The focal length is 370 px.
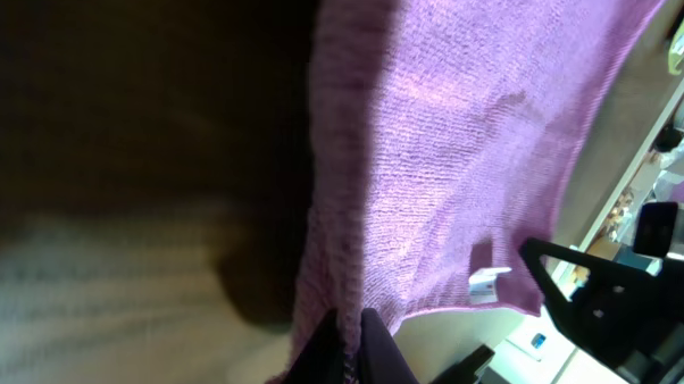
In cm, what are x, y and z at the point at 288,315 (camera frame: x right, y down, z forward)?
(-2.2, 5.0, 15.0)

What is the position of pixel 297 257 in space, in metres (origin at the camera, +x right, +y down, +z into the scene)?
(-0.016, 0.024, 0.136)

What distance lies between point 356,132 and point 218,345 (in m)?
0.088

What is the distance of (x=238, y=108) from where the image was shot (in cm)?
9.1

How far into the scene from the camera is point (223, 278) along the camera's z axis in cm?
11.5

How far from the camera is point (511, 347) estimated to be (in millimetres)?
3217

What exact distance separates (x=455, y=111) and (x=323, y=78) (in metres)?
0.068

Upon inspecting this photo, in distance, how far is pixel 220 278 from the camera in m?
0.114

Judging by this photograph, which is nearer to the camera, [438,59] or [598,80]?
[438,59]

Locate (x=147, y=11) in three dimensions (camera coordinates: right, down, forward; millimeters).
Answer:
(-36, -33, 68)

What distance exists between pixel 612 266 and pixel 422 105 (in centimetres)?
21.4

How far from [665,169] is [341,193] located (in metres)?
1.369

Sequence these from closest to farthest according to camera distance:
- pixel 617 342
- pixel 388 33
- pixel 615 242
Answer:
pixel 388 33 < pixel 617 342 < pixel 615 242

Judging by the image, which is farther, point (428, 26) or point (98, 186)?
point (428, 26)

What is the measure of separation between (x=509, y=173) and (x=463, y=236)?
0.051 meters

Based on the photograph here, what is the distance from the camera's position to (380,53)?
10.1 cm

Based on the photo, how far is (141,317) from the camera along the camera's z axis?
0.100m

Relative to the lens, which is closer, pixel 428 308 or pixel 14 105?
pixel 14 105

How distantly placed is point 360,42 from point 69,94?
64 mm

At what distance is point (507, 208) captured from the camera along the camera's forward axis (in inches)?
9.68

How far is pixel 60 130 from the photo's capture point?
0.068 m

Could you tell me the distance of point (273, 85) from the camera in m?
0.095

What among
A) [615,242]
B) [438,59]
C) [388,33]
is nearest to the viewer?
[388,33]
